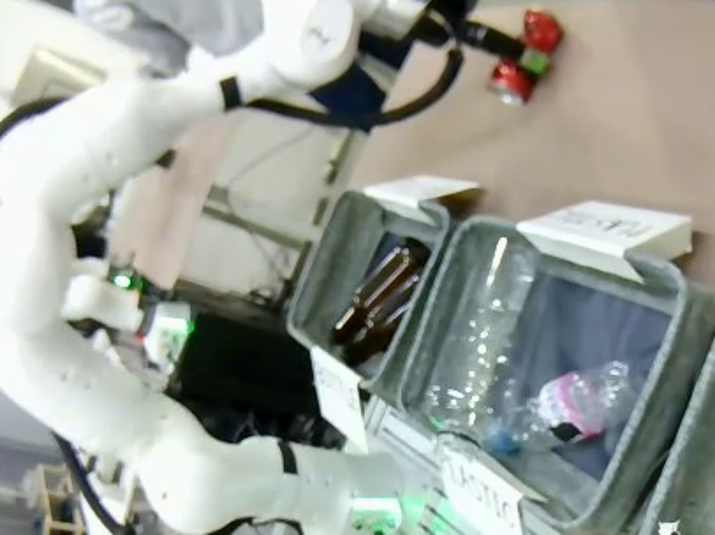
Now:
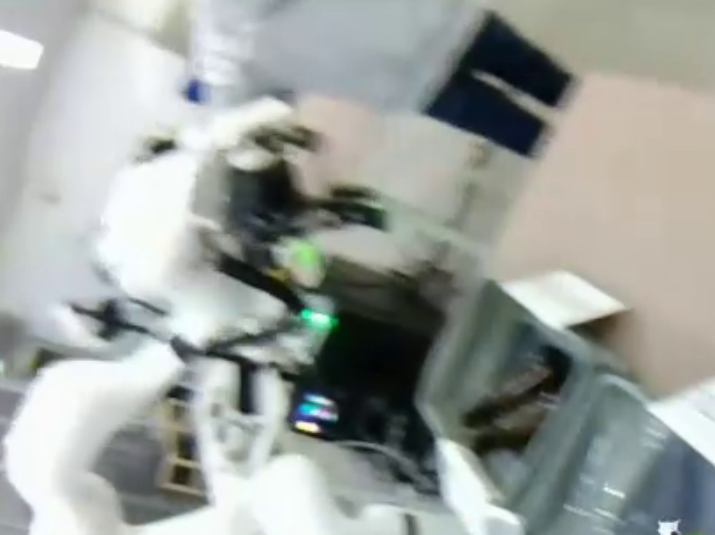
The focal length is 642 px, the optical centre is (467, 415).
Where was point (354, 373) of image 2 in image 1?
[220, 378]
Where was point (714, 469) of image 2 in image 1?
[588, 284]
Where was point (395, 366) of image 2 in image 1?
[260, 368]
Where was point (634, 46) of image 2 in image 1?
hidden
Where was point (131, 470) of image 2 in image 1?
out of view
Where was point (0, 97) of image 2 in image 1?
out of view
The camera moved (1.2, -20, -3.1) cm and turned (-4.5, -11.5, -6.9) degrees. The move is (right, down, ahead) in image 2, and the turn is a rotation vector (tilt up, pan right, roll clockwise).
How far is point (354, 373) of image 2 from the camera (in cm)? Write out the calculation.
Match in image 1: (220, 378)
Lens distortion: too large to triangulate
Depth ≈ 200.5 cm
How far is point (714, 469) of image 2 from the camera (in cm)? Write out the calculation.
Match in image 1: (588, 284)
Lens distortion: too large to triangulate
Depth ≈ 60.4 cm
